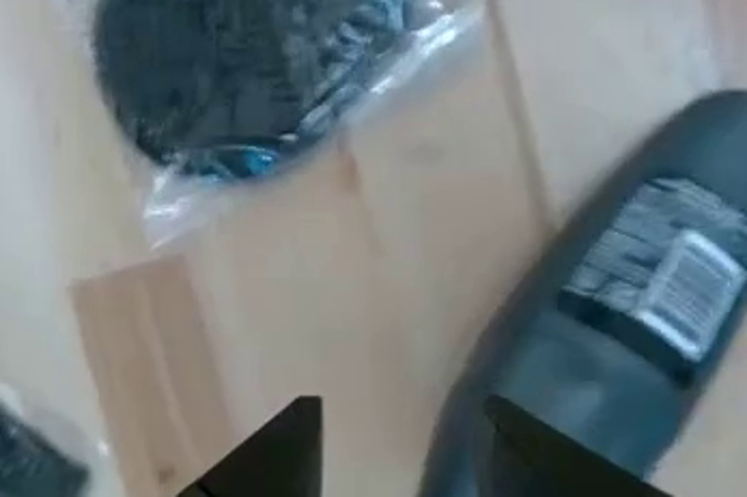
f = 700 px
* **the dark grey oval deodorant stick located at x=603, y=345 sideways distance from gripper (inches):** right 1.6
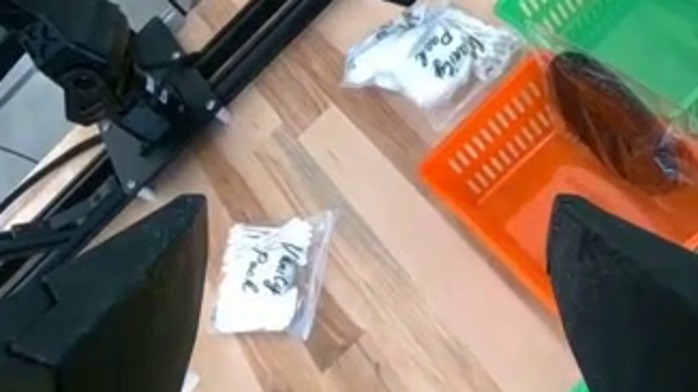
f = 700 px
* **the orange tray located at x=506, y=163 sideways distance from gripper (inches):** right 4.6
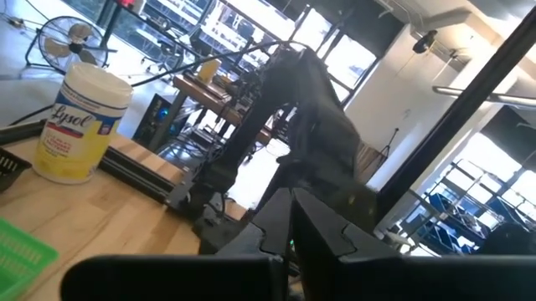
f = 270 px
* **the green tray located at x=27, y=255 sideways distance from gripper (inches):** left 12.3
